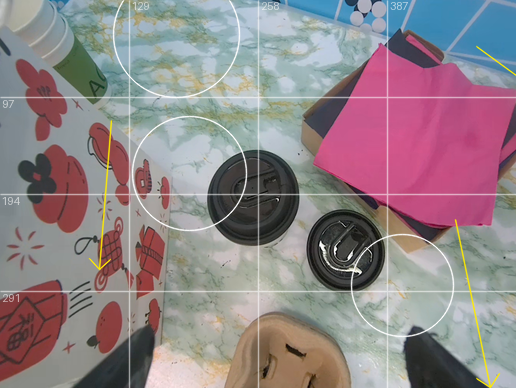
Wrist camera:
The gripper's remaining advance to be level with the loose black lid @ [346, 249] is 16.9 cm.
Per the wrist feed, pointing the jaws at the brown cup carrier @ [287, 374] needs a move down.
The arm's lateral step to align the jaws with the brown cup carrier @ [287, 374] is 1.1 cm to the right.
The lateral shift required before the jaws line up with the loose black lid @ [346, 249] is 7.9 cm to the right.
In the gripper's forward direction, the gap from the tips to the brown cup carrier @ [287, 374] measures 9.6 cm.
